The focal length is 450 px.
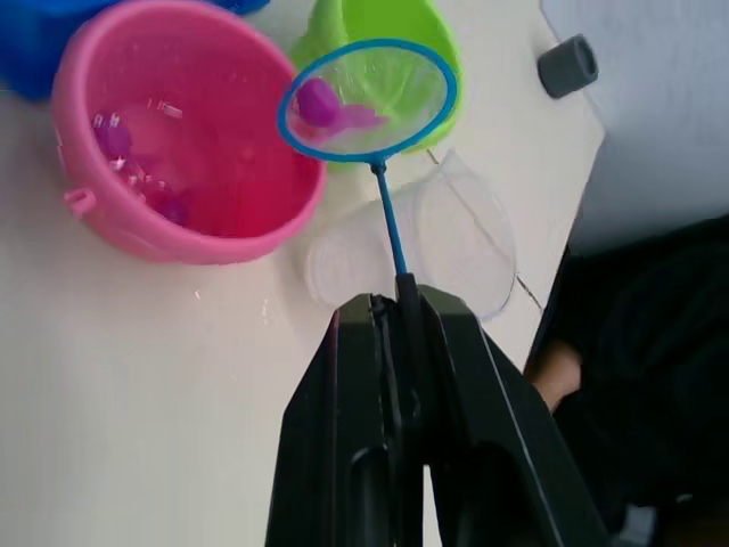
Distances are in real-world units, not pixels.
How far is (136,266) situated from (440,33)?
0.845 ft

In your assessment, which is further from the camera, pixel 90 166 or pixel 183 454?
pixel 183 454

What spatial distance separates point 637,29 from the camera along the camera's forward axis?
0.579 m

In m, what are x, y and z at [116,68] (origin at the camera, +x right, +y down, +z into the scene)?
(-0.107, -0.087, 0.191)

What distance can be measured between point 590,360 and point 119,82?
731 millimetres

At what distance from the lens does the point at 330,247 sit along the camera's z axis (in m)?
0.275

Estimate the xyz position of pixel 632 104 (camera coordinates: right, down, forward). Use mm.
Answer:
(404, -249, 664)

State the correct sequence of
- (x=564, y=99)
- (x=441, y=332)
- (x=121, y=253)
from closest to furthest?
(x=441, y=332), (x=121, y=253), (x=564, y=99)

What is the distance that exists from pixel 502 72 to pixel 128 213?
18.26 inches

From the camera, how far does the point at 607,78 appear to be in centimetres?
64.8

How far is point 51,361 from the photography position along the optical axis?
7.52 inches

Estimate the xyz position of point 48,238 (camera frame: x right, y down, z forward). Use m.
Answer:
(-0.141, -0.014, 0.198)

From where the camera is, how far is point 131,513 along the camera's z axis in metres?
0.198

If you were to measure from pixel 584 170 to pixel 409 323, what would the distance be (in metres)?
0.621

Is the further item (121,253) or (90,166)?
(121,253)

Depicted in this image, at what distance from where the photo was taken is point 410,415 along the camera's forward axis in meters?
0.064

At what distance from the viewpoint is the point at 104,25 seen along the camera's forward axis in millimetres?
162

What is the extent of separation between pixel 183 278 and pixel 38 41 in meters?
0.117

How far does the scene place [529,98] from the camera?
1.745ft

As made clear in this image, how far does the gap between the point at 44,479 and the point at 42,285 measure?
3.17 inches

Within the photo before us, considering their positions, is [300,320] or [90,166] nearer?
[90,166]

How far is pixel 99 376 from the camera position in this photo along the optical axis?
0.661 feet

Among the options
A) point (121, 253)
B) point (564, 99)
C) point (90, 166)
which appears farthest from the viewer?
point (564, 99)
